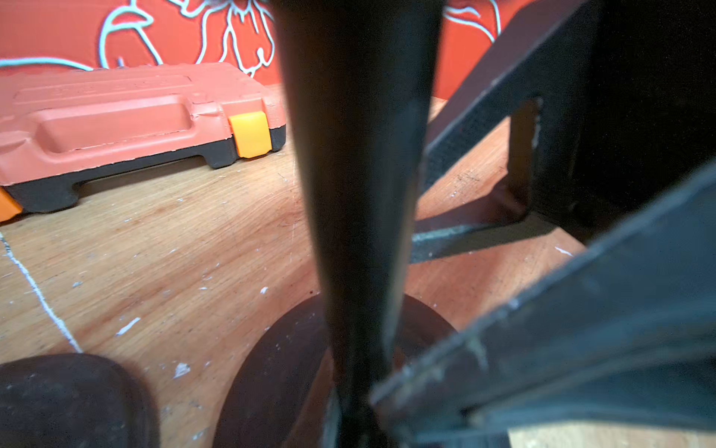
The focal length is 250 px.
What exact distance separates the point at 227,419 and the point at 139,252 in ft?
0.431

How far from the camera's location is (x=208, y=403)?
111 millimetres

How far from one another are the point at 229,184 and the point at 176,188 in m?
0.044

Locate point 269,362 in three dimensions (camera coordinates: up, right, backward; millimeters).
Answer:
(-65, -44, -120)

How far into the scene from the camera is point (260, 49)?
500 mm

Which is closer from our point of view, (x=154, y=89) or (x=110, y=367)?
(x=110, y=367)

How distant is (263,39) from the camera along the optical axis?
49.6 cm

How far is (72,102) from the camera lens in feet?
0.688

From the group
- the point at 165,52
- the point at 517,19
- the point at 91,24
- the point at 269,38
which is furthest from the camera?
the point at 269,38

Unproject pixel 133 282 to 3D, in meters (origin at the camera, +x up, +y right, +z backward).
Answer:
(-0.038, -0.141, -0.154)

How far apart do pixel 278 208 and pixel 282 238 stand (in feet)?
0.118

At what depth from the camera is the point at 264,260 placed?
173 millimetres

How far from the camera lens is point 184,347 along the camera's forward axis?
5.03 inches

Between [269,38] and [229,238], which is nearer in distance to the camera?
[229,238]

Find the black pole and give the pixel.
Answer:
(361, 155)

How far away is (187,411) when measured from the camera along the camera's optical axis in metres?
0.108

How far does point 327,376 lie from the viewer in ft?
0.250

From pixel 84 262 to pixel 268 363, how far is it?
14.8 cm
